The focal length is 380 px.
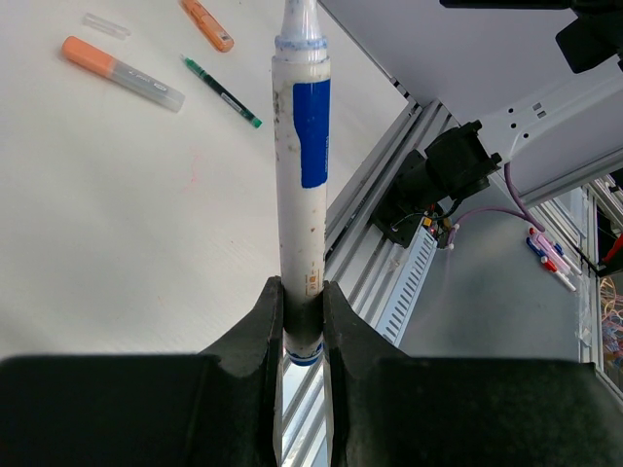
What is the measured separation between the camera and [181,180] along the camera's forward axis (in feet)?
1.28

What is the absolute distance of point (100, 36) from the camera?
15.78 inches

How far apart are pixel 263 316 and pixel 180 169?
332 millimetres

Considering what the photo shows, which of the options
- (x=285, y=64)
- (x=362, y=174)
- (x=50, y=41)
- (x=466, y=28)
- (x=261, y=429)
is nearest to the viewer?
(x=261, y=429)

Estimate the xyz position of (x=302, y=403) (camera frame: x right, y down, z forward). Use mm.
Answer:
(-11, 163, 370)

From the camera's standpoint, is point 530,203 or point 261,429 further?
point 530,203

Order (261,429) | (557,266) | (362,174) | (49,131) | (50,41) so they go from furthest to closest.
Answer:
(557,266), (362,174), (50,41), (49,131), (261,429)

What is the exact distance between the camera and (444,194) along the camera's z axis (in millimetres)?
528

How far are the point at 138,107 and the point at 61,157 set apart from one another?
98mm

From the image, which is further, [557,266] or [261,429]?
[557,266]

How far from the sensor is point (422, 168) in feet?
1.75

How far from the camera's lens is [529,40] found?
651 millimetres

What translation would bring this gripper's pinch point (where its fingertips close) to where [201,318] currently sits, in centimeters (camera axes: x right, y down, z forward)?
(-10.1, 5.6, 19.8)

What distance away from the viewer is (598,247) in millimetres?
985

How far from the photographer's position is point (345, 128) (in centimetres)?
57.8

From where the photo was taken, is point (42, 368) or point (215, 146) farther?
point (215, 146)

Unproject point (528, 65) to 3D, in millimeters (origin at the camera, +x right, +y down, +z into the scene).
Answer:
(387, -309, 676)

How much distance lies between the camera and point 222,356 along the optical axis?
0.07 m

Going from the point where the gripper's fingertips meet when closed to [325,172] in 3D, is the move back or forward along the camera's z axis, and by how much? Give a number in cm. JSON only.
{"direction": "back", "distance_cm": 4.1}

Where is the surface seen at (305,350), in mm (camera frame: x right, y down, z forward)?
(-3, 42, 140)

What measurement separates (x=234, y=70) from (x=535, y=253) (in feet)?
2.19

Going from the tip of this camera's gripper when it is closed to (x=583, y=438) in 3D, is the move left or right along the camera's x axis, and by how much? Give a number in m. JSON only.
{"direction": "right", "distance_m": 0.023}

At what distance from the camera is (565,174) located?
2.483ft

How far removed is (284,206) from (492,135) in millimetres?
423

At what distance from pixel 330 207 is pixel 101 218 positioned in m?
0.27

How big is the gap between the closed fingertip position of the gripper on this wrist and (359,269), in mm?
339
